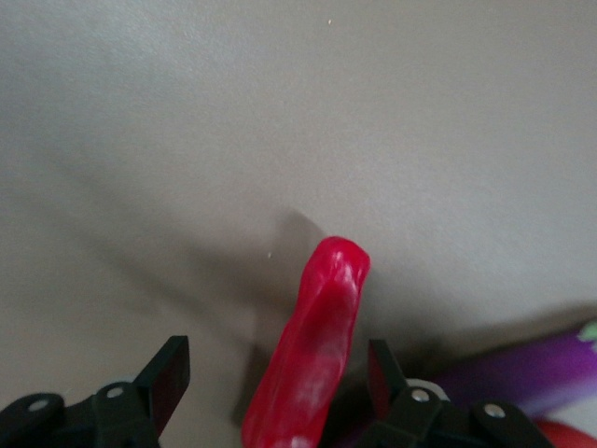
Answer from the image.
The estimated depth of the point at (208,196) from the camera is 18.7 centimeters.
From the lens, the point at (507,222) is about 21.0 centimeters away.
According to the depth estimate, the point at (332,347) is 15.8 centimeters from the camera.
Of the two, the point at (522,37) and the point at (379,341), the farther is the point at (522,37).
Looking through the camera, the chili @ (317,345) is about 15.8 centimeters away.
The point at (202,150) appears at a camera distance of 18.3 centimeters.
